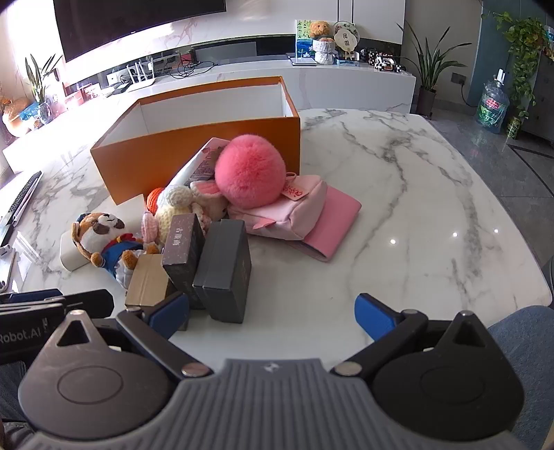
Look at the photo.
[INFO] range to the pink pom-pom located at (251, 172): 27.0 centimeters
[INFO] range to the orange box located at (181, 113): 47.4 centimeters
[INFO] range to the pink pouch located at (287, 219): 27.8 centimeters
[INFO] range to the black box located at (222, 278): 21.6 centimeters
